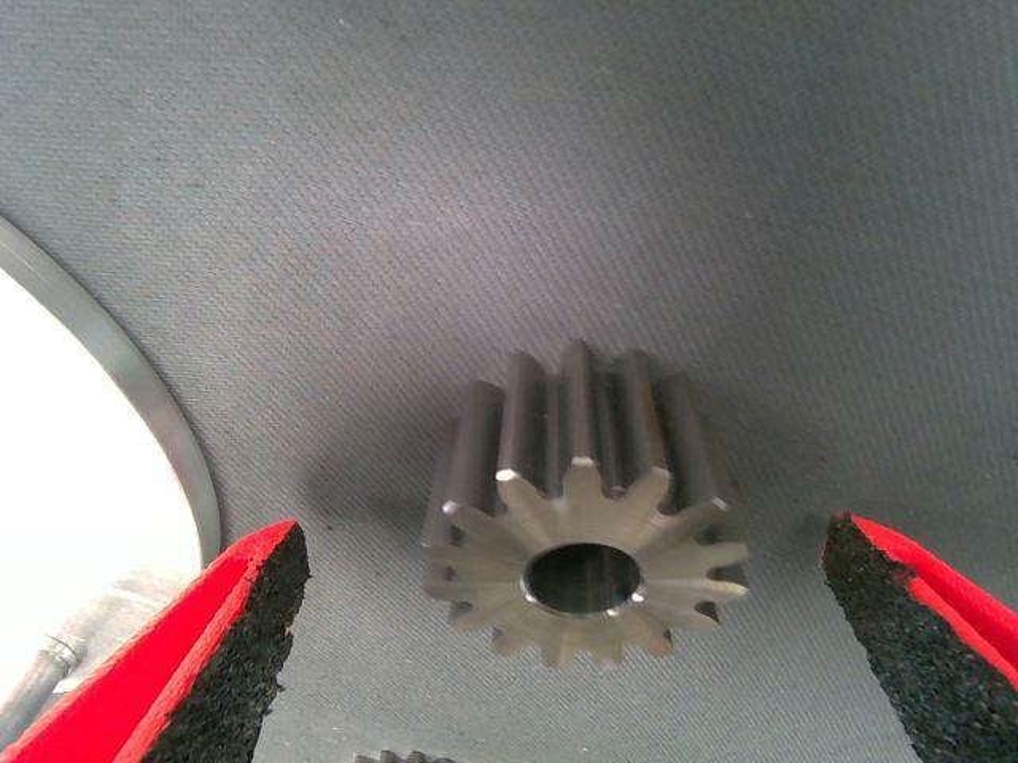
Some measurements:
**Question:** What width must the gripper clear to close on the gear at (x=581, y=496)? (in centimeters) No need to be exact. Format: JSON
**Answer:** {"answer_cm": 4}

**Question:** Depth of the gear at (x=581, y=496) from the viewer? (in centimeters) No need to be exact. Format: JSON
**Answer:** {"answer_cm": 7}

